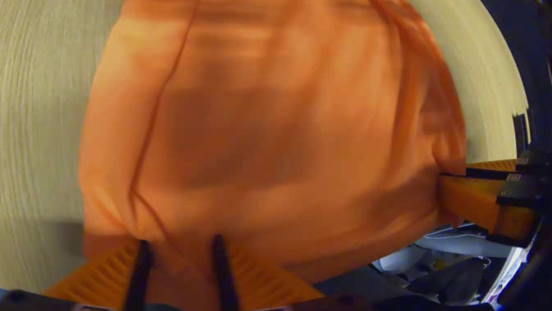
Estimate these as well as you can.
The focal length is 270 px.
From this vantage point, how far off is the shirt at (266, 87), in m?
0.144 m
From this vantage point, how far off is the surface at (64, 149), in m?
0.107 m
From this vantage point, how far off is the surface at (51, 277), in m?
0.099 m
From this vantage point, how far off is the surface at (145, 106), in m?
0.116 m
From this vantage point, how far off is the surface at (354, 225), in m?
0.164 m
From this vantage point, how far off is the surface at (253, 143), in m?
0.139 m
